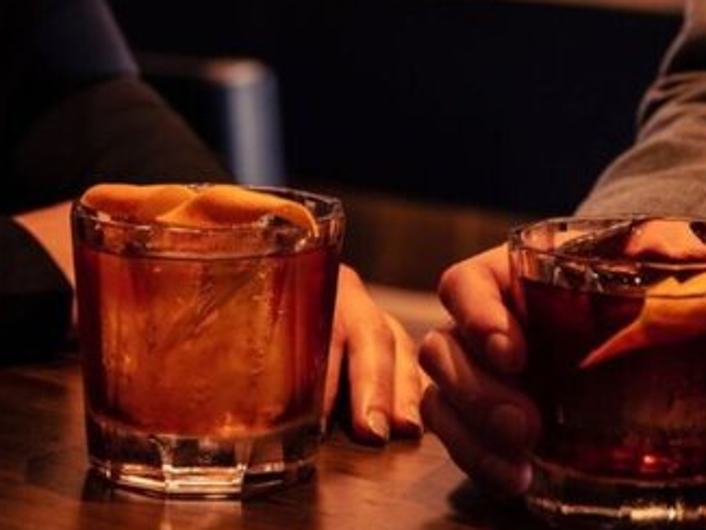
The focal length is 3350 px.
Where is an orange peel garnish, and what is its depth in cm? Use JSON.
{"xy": [194, 205], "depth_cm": 106.3}
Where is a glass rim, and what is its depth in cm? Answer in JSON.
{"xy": [648, 261], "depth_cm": 104.3}
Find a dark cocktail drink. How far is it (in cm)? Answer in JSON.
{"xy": [652, 372], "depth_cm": 99.5}
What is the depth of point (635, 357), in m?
0.993
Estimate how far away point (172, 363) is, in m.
1.034
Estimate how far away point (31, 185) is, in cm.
155.7
